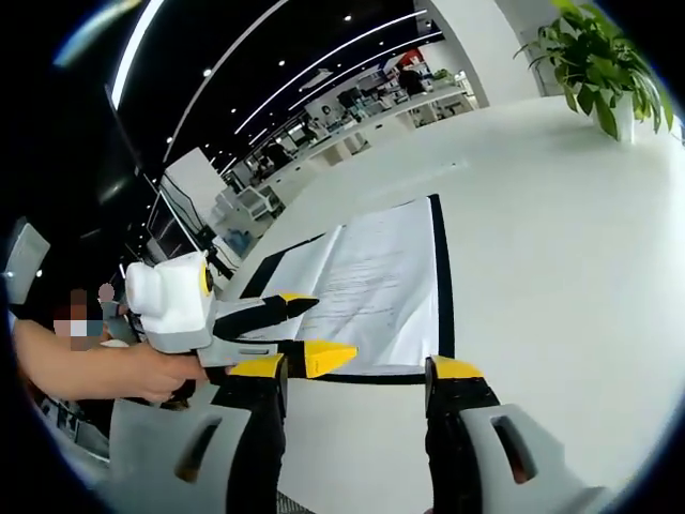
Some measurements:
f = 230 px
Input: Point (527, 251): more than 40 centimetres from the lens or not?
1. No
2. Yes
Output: 1. No
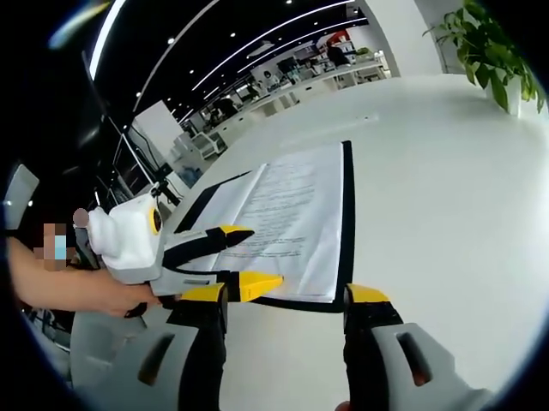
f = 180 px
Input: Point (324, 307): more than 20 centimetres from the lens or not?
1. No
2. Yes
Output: 1. No
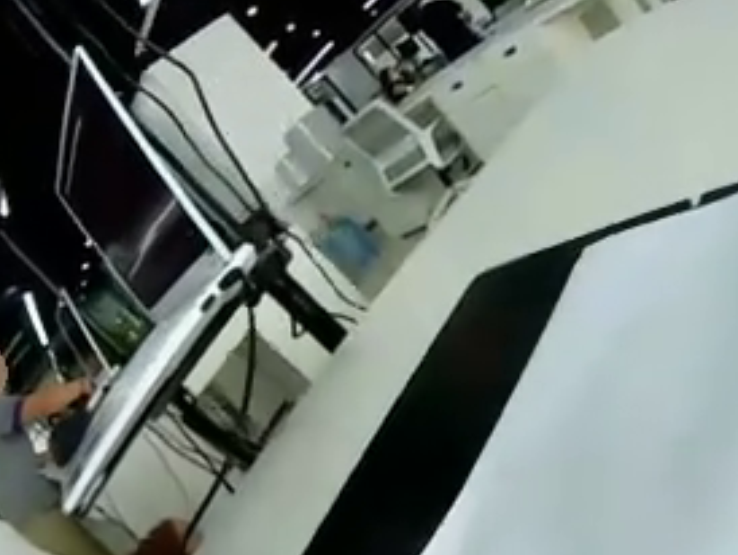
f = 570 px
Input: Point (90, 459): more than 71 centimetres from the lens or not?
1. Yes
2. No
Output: 2. No
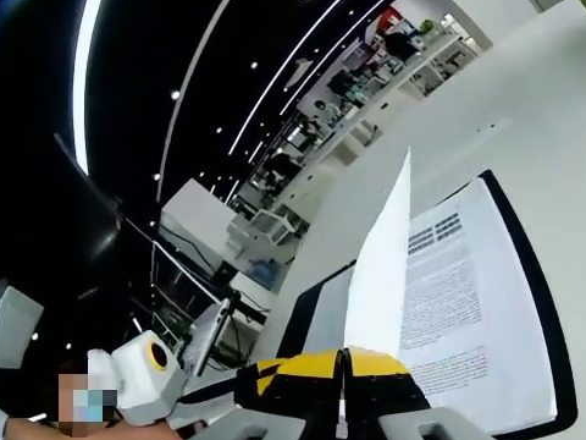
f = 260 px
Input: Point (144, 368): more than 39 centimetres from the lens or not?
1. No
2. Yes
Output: 1. No
